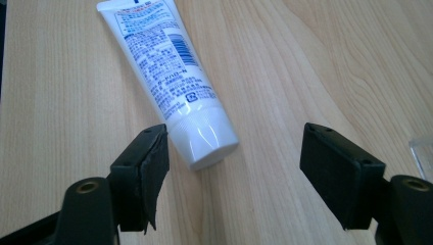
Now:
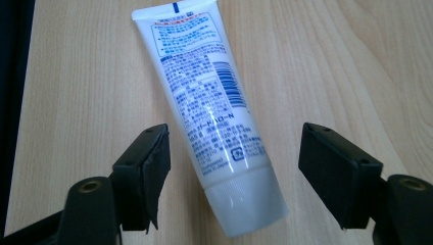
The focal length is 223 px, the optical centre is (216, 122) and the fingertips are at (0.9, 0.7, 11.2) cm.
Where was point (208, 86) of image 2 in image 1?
[164, 51]
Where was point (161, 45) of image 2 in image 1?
[124, 26]
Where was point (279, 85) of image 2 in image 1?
[229, 54]
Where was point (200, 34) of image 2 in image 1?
[157, 16]
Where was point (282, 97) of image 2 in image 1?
[233, 64]
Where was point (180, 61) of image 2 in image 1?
[140, 36]
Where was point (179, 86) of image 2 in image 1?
[140, 55]
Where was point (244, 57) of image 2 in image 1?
[198, 35]
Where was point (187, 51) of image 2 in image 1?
[146, 29]
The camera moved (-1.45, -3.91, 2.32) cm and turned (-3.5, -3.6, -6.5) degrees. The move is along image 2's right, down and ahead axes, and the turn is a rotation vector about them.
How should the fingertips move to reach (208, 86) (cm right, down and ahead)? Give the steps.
Match in image 1: (164, 51)
Lens distortion: small
Corrected for the turn = (164, 51) rotated by (3.5, 3.6, 6.5) degrees = (187, 32)
Parallax in y = 32 - 86 = -54 px
Pixels from centre = 32 - 122 = -90 px
Depth = (focal length * move down - pixels from centre * move ahead) / parallax = (223 * (-3.91) - (-90) * 2.32) / (-54) = (-871.93 - (-208.8)) / (-54) = -663.13 / (-54) = 12.3 cm
Right of the camera = (x - centre x) * depth / focal length = (208 - 216) * 12.3 / 223 = -0.4 cm
Down from the camera = (y - centre y) * depth / focal length = (86 - 122) * 12.3 / 223 = -2.0 cm
From the fingertips = (right, down, depth) - fingertips = (-0.4, -2.0, 12.3) - (0.9, 0.7, 11.2) = (-1.3, -2.7, 1.1) cm
Between the fingers? no
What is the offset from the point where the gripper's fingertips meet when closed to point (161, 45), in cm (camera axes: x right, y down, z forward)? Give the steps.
Match in image 1: (124, 26)
Lens distortion: small
Corrected for the turn = (124, 26) rotated by (3.5, 3.6, 6.5) degrees = (150, 3)
Parallax in y = 3 - 45 = -42 px
Pixels from centre = 3 - 122 = -119 px
Depth = (focal length * move down - pixels from centre * move ahead) / parallax = (223 * (-3.91) - (-119) * 2.32) / (-42) = (-871.93 - (-276.08)) / (-42) = -595.85 / (-42) = 14.2 cm
Right of the camera = (x - centre x) * depth / focal length = (161 - 216) * 14.2 / 223 = -3.5 cm
Down from the camera = (y - centre y) * depth / focal length = (45 - 122) * 14.2 / 223 = -4.9 cm
From the fingertips = (right, down, depth) - fingertips = (-3.5, -4.9, 14.2) - (0.9, 0.7, 11.2) = (-4.4, -5.6, 3.0) cm
Between the fingers? no
